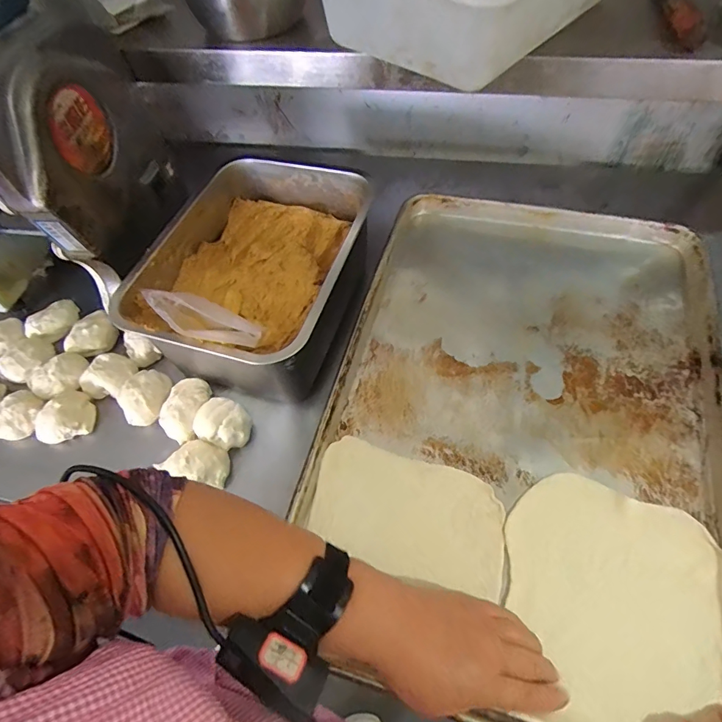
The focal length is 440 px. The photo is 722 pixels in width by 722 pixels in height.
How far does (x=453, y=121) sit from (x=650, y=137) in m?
0.366

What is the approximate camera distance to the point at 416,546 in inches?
16.56

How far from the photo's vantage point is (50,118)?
481 millimetres

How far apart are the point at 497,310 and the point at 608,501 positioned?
0.256 metres

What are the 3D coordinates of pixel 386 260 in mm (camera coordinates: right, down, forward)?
(35, -139, 603)

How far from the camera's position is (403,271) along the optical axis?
0.602 meters

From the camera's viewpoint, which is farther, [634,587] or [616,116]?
[616,116]

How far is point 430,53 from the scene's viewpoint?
1.479ft

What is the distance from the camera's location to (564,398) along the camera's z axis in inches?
19.35

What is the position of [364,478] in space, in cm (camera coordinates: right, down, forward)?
(0.4, 12.4, 45.9)

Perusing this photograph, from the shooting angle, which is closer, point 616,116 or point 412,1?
point 412,1

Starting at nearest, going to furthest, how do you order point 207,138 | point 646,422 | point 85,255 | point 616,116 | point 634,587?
1. point 634,587
2. point 646,422
3. point 85,255
4. point 616,116
5. point 207,138

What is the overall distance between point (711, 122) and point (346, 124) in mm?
686

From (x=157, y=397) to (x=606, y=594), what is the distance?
0.557 m

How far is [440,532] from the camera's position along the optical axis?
1.396 feet

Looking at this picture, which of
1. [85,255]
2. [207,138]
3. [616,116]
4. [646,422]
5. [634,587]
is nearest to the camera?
[634,587]

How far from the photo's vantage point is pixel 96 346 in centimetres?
66.0

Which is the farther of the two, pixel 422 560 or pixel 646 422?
pixel 646 422

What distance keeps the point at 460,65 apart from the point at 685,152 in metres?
0.644

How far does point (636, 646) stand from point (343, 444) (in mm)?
313

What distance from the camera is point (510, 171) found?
82.8cm

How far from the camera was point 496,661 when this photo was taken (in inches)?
12.50

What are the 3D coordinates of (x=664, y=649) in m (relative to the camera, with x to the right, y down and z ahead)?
(0.255, 0.242, 0.366)
